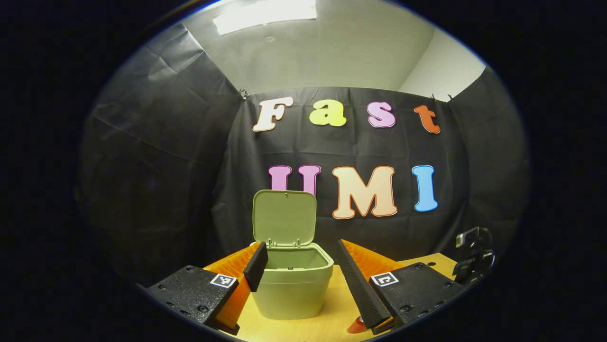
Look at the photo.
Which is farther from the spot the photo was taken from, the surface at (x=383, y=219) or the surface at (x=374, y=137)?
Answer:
The surface at (x=374, y=137).
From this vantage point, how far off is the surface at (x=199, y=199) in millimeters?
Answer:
About 639mm.
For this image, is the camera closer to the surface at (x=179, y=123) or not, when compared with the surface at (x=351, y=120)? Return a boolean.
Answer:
True
